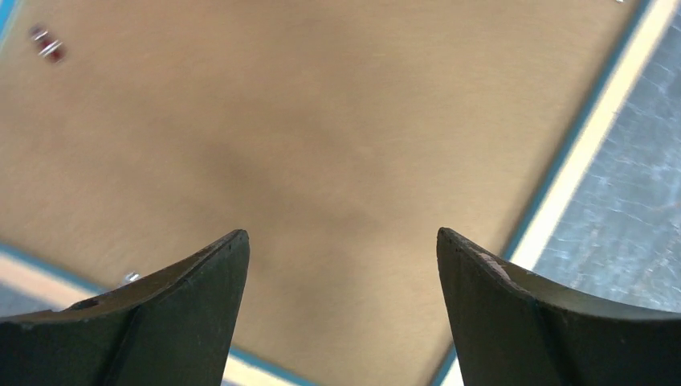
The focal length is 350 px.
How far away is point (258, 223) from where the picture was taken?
7.95 inches

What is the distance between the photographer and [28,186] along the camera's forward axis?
0.191 m

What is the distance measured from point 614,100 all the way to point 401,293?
171 mm

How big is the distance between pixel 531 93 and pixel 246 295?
20.8cm

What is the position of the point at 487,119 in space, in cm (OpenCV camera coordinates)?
(8.4, -4.4, 20.5)

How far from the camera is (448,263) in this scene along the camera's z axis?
0.430 ft

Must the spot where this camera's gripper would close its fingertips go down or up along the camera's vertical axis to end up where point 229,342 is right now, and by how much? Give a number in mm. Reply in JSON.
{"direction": "down", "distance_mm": 34}

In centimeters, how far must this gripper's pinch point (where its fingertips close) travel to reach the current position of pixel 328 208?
5.6

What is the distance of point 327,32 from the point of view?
19.4cm

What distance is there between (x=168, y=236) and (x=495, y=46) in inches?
8.65

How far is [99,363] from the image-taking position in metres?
0.058

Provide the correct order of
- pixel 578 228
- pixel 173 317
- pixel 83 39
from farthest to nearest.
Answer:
pixel 578 228
pixel 83 39
pixel 173 317

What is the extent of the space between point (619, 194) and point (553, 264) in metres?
0.063

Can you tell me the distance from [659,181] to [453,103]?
153 millimetres

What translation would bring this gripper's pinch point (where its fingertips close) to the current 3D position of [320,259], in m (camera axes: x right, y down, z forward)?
(-0.014, 0.020, 0.057)

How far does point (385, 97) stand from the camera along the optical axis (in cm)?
20.0

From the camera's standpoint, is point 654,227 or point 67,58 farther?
point 654,227

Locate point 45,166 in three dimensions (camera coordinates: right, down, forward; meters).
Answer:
(-0.167, -0.016, 0.191)

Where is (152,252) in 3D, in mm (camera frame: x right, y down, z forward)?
(-112, 34, 200)

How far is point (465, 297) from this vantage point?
0.113 meters

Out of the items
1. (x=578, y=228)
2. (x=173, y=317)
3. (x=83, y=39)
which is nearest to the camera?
(x=173, y=317)

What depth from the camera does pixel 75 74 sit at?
0.188 m

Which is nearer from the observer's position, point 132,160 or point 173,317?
point 173,317

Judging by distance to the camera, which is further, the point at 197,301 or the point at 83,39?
the point at 83,39

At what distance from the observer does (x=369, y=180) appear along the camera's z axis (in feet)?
0.668

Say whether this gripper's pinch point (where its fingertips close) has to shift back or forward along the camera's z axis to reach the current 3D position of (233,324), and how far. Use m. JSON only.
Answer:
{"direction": "back", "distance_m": 0.021}

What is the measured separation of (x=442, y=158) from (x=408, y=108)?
0.035m
